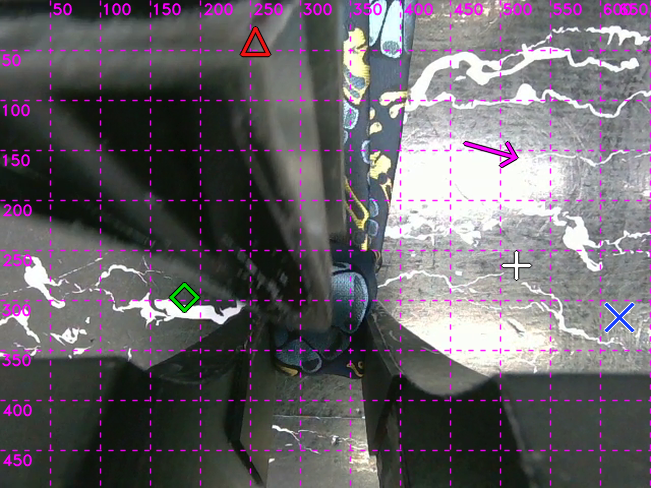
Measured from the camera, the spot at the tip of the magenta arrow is 14.6 centimeters away.
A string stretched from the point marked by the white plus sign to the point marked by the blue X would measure 4.6 centimeters.
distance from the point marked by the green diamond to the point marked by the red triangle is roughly 13.2 centimeters
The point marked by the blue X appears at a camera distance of 15.3 centimeters.
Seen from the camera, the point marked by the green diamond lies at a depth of 15.5 centimeters.
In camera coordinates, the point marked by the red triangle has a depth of 3.9 centimeters.
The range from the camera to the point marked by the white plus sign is 15.1 centimeters.
